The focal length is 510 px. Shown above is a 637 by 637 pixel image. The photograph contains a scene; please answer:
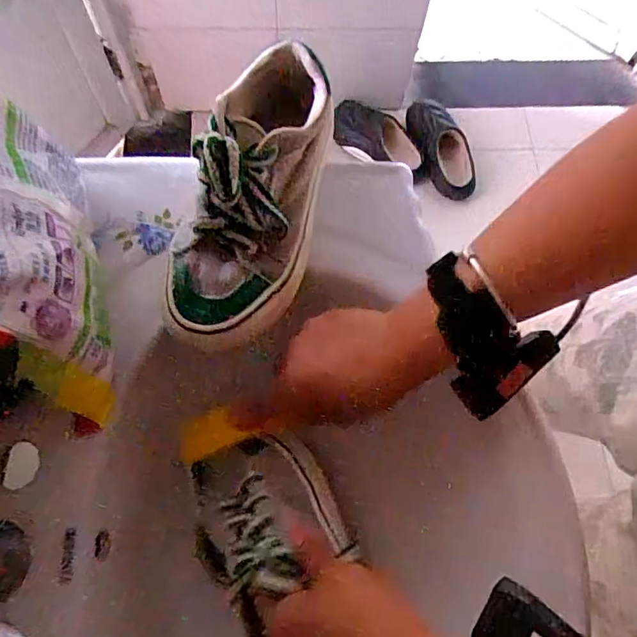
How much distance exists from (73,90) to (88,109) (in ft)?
0.169

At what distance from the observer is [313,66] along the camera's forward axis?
0.380m

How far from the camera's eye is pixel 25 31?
1.001 meters

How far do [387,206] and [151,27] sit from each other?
94.4 centimetres

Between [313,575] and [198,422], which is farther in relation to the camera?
[198,422]

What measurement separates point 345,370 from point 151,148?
113.2cm

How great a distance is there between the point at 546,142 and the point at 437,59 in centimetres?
37.9

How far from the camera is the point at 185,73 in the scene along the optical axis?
3.977 feet

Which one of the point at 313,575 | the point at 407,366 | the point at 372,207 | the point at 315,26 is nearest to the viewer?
the point at 313,575

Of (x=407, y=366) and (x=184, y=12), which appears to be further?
(x=184, y=12)

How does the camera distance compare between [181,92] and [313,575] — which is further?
[181,92]

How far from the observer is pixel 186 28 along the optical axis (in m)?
1.104

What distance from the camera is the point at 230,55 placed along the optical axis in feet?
3.890

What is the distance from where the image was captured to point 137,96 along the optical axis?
47.57 inches

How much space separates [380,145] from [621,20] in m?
0.691

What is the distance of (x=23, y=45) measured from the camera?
102.5 cm

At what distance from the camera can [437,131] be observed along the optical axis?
1253 mm

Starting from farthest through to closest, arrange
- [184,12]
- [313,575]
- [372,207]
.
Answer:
[184,12] > [372,207] > [313,575]

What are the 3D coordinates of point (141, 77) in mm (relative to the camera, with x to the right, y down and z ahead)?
(-412, -562, 1184)

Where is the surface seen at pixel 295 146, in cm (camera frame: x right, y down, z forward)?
(-1.6, -12.5, 36.9)

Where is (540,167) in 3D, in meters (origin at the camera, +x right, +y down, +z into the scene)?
(0.587, -0.401, 1.347)

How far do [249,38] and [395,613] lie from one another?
3.847 ft

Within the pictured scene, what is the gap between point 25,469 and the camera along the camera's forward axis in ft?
1.095
